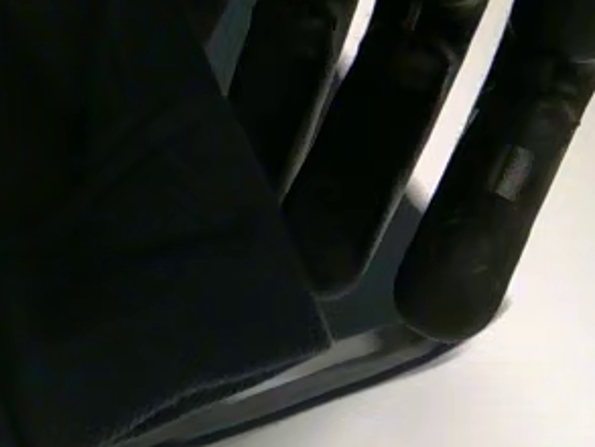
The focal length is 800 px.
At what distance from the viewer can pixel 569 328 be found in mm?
364

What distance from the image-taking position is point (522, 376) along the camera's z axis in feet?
1.06

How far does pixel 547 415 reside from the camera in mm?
319

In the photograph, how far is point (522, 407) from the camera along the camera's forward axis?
1.025 ft

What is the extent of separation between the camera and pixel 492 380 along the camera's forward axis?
309mm
